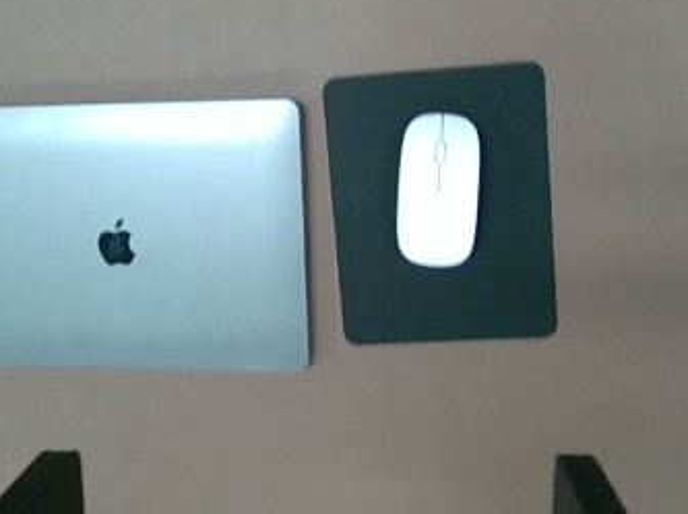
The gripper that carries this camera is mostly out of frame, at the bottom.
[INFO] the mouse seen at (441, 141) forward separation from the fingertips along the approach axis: 424 millimeters
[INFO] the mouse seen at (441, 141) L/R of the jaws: right
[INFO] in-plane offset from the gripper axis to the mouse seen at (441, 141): right by 62 millimeters, up by 62 millimeters
